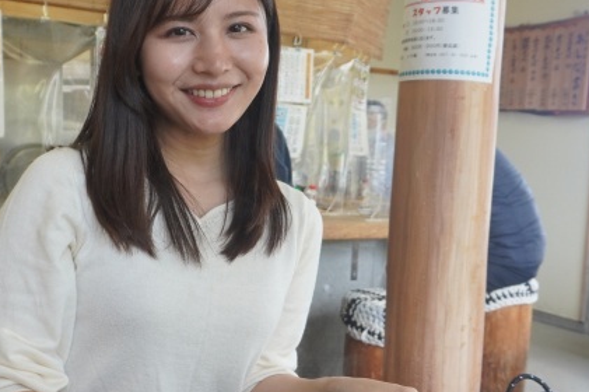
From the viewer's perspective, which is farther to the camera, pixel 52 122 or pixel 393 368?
pixel 52 122

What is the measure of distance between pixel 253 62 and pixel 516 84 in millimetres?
6148

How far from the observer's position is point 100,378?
3.37 feet

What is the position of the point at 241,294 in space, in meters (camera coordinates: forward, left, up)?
(1.10, 0.08, -0.15)

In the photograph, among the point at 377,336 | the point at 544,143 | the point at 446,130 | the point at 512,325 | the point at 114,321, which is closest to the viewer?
the point at 114,321

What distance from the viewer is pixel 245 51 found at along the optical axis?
3.48ft

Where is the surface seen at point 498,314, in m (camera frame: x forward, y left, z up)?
(4.13, -1.16, -0.68)

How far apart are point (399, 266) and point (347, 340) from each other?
218 centimetres

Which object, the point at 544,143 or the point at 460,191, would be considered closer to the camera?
the point at 460,191

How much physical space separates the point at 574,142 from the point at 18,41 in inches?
182

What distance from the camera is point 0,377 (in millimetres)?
899

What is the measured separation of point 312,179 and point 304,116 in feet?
1.39

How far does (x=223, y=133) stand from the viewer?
46.7 inches

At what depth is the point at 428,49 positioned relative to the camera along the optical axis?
1565 mm

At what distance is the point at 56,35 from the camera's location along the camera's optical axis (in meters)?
4.48

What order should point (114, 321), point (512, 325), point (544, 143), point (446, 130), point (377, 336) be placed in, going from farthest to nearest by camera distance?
point (544, 143), point (512, 325), point (377, 336), point (446, 130), point (114, 321)

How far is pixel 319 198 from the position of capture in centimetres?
444

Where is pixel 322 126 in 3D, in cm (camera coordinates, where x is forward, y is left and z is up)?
(446, -17, 43)

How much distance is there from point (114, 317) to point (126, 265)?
8 cm

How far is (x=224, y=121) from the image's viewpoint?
3.50ft

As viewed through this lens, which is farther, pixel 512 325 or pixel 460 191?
pixel 512 325

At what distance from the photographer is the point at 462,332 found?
160cm

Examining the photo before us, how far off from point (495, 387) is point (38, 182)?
372 centimetres
